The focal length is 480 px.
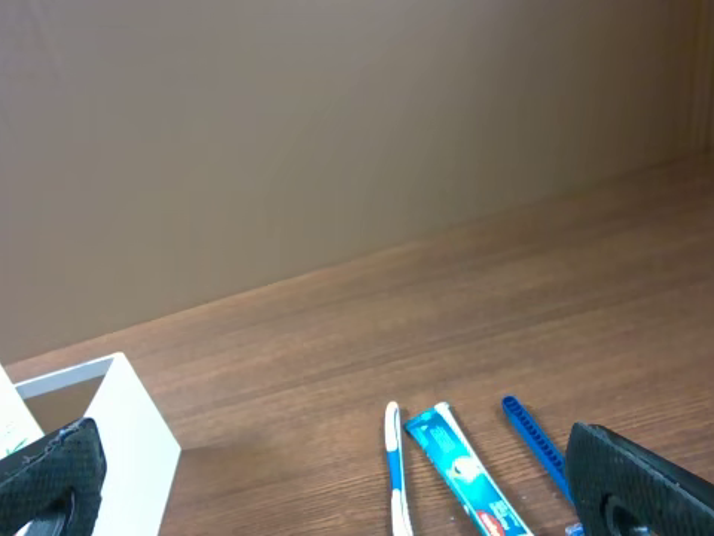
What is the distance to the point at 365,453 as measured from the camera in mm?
333

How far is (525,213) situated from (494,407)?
33.1cm

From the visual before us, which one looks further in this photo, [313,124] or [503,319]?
[313,124]

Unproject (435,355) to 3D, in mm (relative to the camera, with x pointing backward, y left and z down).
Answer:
(-407, -65, 73)

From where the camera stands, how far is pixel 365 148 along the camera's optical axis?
0.575m

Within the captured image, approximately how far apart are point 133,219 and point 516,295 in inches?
17.57

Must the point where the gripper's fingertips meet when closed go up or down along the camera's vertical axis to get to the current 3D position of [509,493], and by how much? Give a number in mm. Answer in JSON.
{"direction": "down", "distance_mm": 95}

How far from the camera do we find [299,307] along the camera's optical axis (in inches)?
21.69

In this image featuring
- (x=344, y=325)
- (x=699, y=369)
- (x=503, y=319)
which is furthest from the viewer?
(x=344, y=325)

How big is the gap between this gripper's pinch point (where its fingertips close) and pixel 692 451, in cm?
26.5

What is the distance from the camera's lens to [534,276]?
47.2 cm

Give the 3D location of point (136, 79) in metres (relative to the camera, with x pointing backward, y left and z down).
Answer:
(-0.514, 0.239, -0.204)

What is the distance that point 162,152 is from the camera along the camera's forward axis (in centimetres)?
54.9

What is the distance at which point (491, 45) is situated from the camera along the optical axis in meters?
0.543

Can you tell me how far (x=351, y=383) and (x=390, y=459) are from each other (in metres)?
0.101

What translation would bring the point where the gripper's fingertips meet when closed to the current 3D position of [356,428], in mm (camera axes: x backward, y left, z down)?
(-263, -2, 84)

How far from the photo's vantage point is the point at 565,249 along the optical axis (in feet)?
1.638

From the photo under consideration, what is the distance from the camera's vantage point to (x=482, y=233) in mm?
590

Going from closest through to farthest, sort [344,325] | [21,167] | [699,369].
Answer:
[699,369], [344,325], [21,167]

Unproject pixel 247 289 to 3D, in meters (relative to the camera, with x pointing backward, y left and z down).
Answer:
(-0.634, 0.144, 0.028)

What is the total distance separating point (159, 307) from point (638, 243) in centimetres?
56.2

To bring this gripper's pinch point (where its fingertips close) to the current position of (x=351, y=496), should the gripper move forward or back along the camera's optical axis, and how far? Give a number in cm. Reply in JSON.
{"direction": "forward", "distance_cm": 21.0}

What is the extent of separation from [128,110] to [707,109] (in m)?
0.695

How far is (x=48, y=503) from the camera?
74mm

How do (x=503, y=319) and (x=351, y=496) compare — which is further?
(x=503, y=319)

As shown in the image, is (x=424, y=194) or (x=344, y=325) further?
(x=424, y=194)

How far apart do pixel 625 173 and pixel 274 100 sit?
454mm
